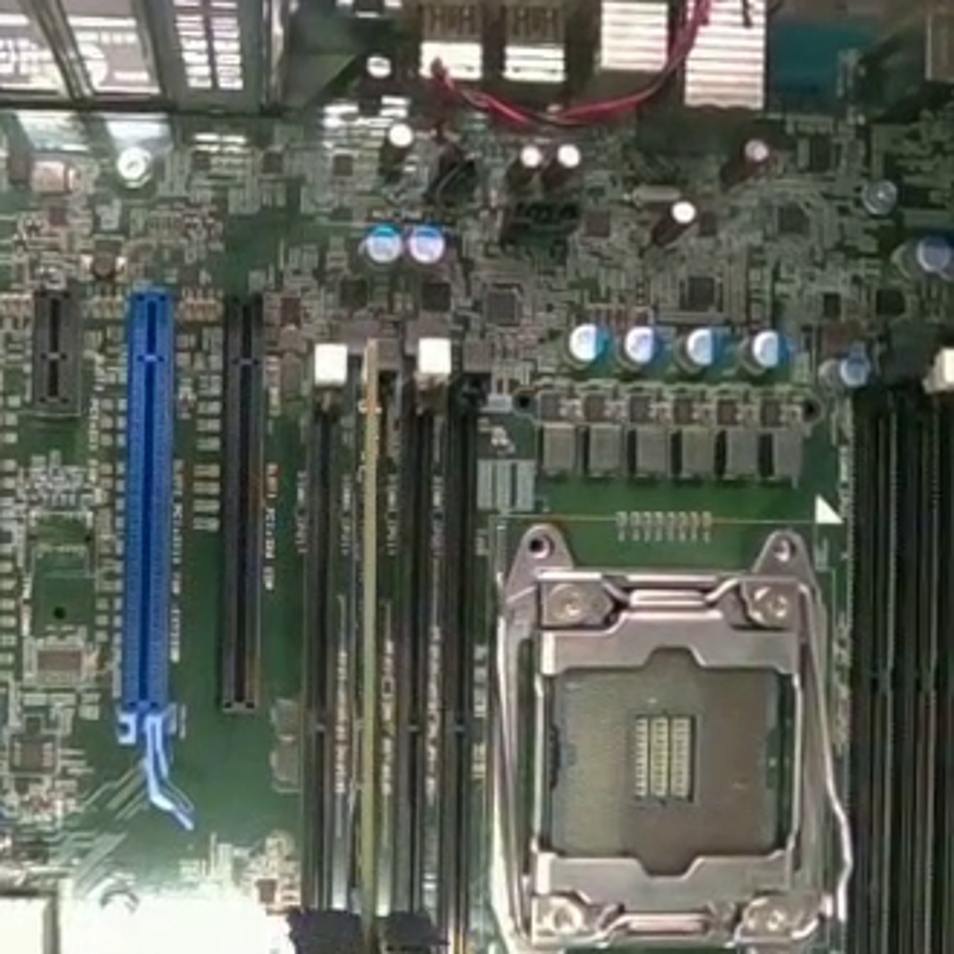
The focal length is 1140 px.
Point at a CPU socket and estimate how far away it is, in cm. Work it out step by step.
Position in the image: (663, 744)
Opposite edges: (666, 572), (670, 945)
Size in pixels = sqrt((670 - 666)^2 + (945 - 572)^2) = 373 px
True size: about 8.3 cm
Distance = focal length * true size / size in pixels = 1140 * 8.3 / 373 = 25.4 cm
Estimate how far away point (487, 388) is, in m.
0.243
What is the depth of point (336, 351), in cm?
23.5
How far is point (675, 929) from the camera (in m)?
0.251
